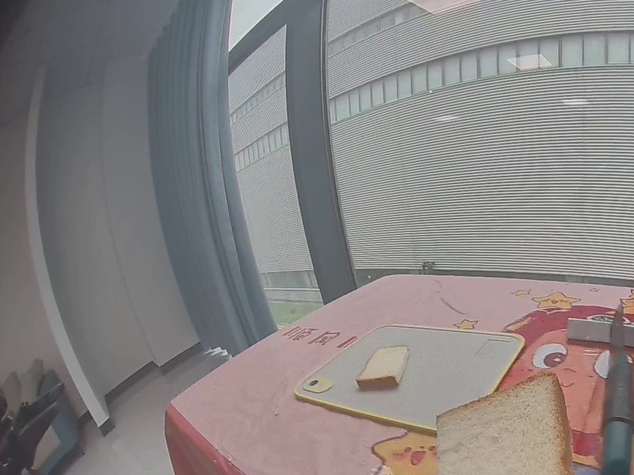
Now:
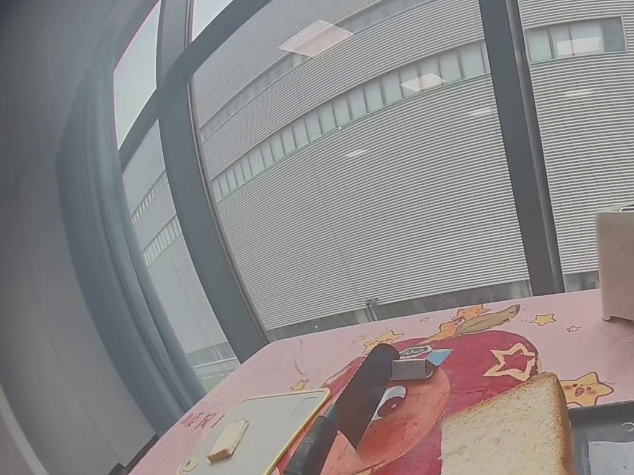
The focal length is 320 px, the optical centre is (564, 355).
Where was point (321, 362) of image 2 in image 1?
[483, 306]
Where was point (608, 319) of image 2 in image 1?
out of view
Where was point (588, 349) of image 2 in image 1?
out of view
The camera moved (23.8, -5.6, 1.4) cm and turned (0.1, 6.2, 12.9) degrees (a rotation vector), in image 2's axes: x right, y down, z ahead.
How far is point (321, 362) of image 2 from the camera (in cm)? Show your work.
Match in image 1: (483, 306)
Lens distortion: too large to triangulate
Depth by eye ≈ 50.2 cm
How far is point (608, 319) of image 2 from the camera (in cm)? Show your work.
Match in image 1: out of view, so can't triangulate
Depth by eye ≈ 46.2 cm
